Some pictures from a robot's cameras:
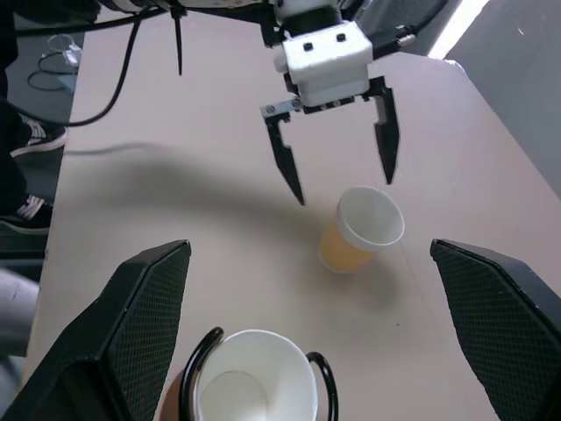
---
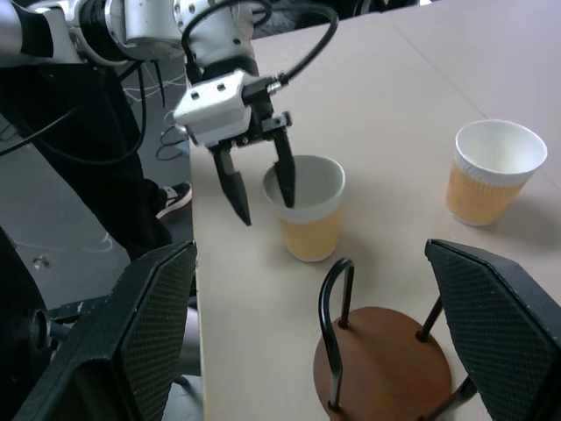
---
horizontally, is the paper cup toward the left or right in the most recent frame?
Right
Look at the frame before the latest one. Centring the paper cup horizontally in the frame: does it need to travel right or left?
Left
